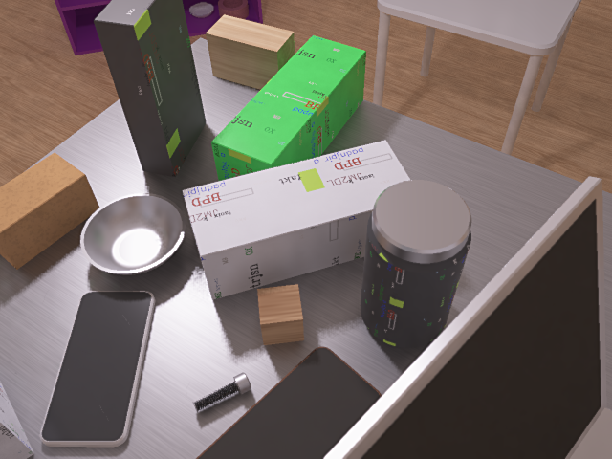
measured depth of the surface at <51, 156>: 600 millimeters
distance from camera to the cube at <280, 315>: 496 millimeters
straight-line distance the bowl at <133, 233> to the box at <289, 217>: 175 millimeters
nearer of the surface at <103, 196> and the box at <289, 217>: the box at <289, 217>
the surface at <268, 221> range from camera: 519 millimeters
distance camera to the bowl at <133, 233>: 596 millimeters
